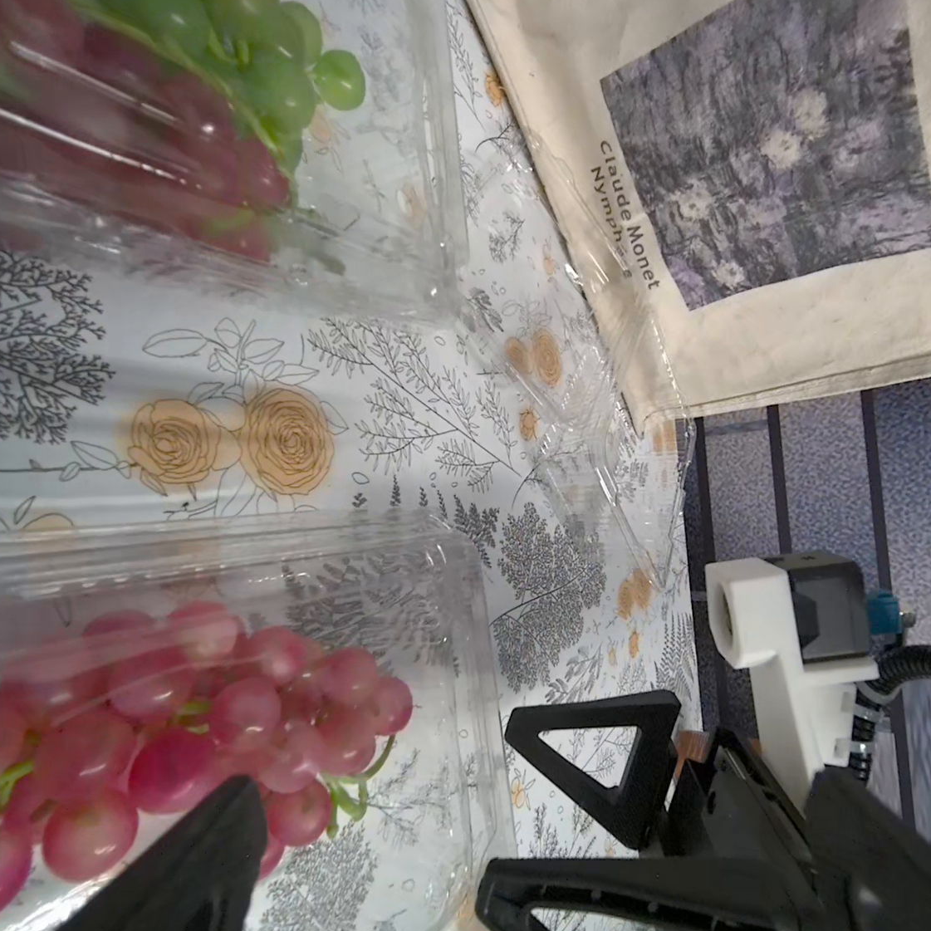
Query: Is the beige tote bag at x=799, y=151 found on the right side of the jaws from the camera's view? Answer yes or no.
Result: yes
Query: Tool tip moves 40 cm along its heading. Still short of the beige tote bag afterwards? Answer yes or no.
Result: no
